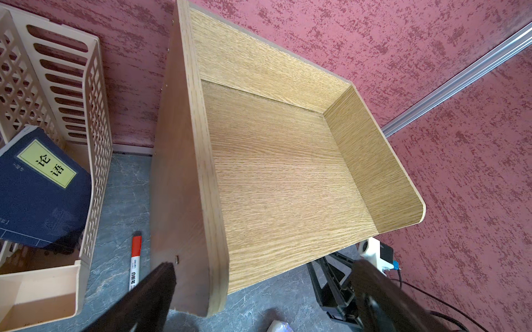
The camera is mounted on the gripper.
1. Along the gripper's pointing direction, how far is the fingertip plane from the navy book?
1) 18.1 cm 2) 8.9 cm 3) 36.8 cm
1)
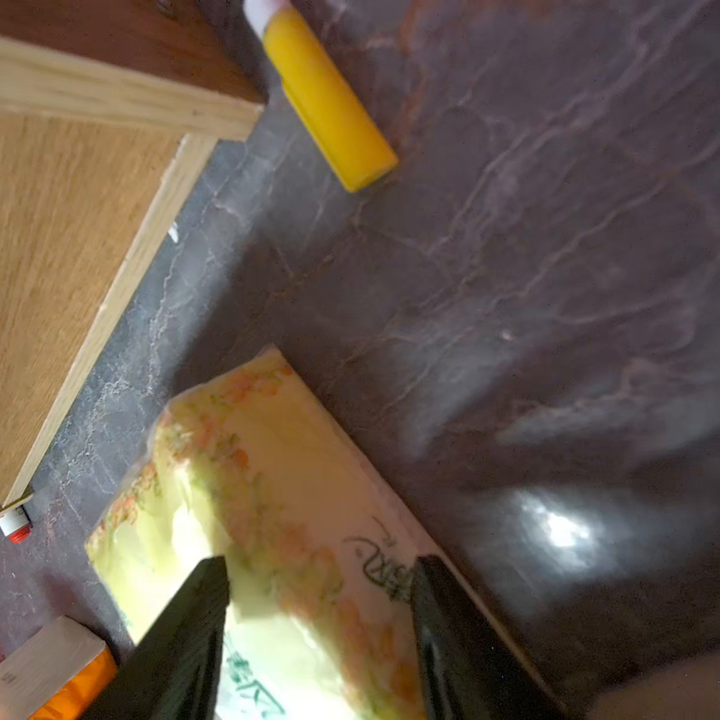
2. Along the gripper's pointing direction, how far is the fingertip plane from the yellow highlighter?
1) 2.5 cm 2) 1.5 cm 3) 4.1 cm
3)
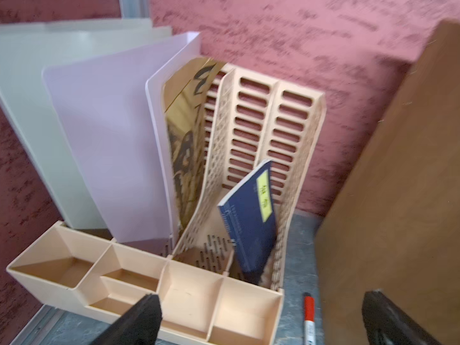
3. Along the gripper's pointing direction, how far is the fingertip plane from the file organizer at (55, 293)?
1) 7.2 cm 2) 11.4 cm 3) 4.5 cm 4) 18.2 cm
2)
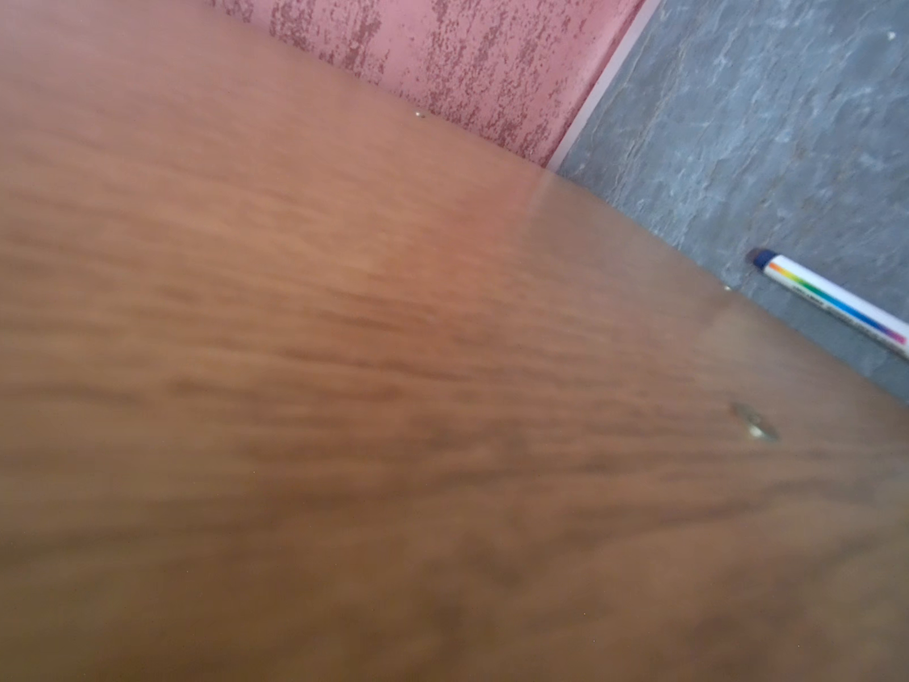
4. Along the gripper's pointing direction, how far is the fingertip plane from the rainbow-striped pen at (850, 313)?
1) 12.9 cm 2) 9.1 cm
2)
